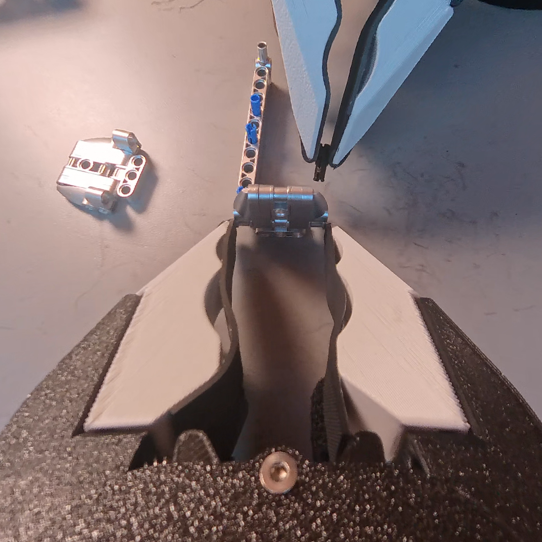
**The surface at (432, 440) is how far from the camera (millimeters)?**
60 millimeters

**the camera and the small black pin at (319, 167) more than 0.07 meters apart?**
yes

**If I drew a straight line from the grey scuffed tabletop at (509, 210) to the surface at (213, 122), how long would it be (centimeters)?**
15.9 centimeters

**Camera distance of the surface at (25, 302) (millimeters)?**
156 millimeters

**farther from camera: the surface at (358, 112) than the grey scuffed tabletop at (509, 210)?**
no

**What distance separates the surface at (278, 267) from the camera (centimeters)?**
15.6 centimeters

